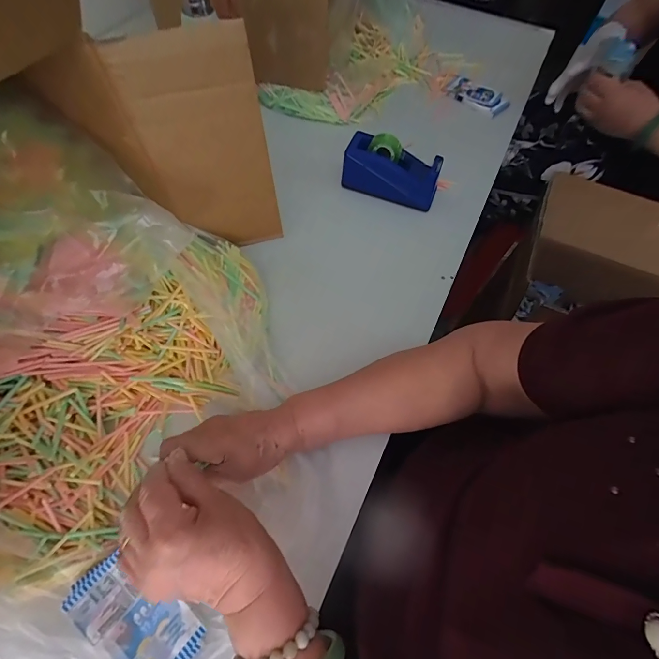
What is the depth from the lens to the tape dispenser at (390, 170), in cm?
55.9
